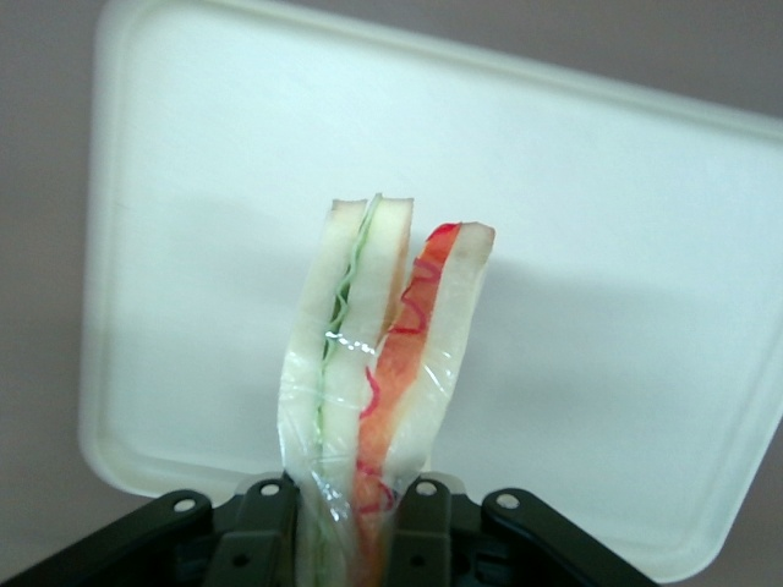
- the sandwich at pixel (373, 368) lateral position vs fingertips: Right by 0.6 centimeters.
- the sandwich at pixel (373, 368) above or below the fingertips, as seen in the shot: Above.
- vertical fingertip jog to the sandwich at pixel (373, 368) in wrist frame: Up by 4.0 centimeters.
